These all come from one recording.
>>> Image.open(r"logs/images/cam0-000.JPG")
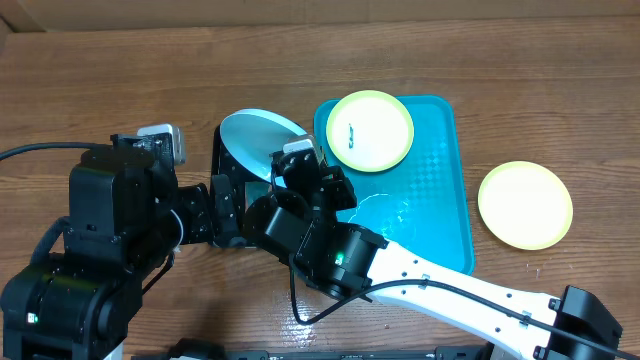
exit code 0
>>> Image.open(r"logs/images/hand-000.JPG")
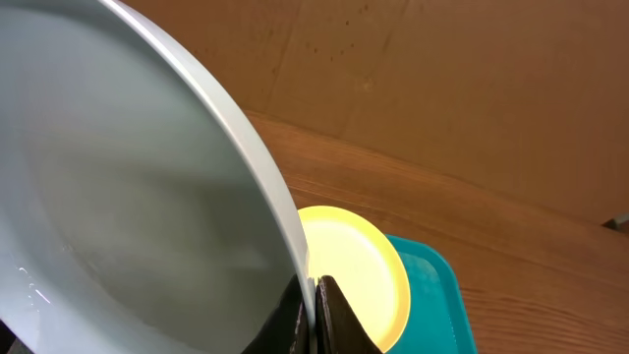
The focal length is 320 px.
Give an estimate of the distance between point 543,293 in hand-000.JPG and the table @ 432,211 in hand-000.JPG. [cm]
20.8 cm
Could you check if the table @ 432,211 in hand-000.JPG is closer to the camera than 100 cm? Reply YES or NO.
YES
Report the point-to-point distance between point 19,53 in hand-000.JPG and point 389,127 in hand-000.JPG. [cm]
53.8 cm
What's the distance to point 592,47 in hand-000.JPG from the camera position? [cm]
46.9 cm
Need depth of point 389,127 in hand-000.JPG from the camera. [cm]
58.3 cm
